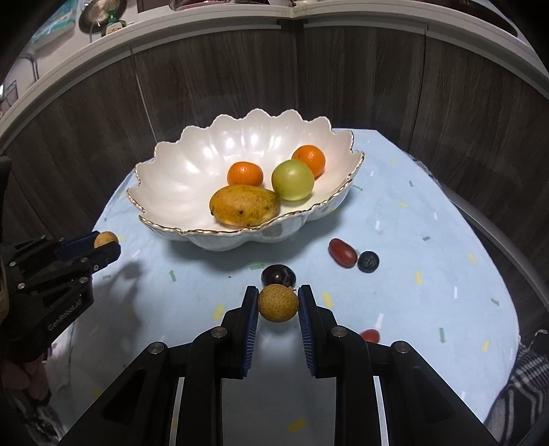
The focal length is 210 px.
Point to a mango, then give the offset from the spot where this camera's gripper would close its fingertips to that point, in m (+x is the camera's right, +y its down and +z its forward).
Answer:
(245, 204), offset (-0.033, -0.068, 0.076)

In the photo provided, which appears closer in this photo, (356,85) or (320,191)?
(320,191)

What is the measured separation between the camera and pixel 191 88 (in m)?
0.381

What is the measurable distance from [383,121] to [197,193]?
429 mm

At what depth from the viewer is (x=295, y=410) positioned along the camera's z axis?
113 mm

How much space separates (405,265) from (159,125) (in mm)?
544

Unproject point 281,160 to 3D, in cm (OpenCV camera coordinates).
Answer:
(0.6, -11.8, 31.5)

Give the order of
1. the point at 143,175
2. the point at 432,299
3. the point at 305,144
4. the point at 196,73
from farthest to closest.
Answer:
the point at 196,73 > the point at 305,144 > the point at 143,175 > the point at 432,299

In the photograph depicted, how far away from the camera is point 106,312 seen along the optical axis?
165mm

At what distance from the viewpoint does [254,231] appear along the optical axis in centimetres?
15.3

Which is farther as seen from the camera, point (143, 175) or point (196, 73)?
point (196, 73)

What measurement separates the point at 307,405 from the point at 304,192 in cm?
20.1

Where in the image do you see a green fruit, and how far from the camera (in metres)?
[292,180], 0.218 metres

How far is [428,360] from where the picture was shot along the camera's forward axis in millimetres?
120

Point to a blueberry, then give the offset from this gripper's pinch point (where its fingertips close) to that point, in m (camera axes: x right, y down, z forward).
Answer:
[368,261], offset (0.084, -0.013, 0.054)

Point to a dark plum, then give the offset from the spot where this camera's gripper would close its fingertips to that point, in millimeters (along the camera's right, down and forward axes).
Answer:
(278, 274), offset (0, -6, 39)

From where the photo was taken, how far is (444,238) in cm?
19.7

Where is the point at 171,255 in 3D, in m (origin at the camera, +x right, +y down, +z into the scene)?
(-0.119, 0.022, 0.215)

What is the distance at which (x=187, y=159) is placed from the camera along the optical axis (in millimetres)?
297

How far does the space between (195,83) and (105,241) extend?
1.431 ft

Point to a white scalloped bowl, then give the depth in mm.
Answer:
[191,171], 299 mm

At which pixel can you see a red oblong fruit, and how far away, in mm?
(342, 252), 190 mm

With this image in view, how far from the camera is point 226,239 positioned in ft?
0.509
